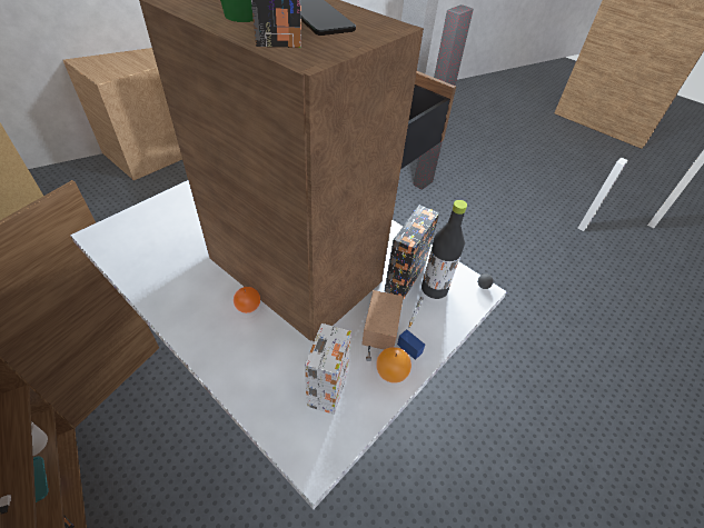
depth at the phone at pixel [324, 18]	71 centimeters.
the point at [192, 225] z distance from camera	133 centimeters.
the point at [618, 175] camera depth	248 centimeters.
